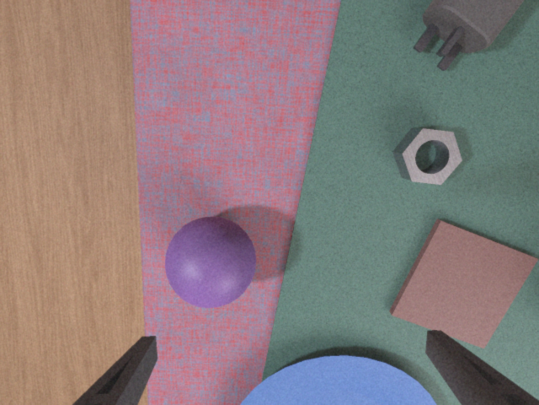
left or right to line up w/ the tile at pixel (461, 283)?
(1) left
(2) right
(2) right
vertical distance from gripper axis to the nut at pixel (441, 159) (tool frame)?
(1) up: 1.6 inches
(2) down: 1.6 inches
(1) up: 1.6 inches
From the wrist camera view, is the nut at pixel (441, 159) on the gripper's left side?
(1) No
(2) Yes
(1) No
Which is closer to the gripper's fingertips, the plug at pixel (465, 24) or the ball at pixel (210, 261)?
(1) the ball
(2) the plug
(1) the ball
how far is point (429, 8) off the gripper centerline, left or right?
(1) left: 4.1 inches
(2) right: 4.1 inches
(2) right: 4.1 inches
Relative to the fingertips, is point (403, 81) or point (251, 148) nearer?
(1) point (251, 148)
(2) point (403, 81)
(1) point (251, 148)
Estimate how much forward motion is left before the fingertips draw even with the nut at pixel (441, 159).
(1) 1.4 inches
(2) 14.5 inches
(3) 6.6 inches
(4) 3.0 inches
(3) 6.6 inches
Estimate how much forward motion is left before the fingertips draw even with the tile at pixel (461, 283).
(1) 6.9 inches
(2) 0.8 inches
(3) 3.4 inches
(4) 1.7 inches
(1) 6.9 inches
